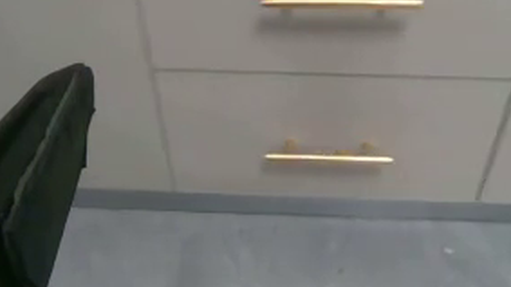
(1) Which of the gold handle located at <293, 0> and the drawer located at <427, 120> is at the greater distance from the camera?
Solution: the drawer
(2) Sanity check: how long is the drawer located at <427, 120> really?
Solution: 0.384 m
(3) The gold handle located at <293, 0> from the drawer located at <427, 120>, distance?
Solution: 0.224 m
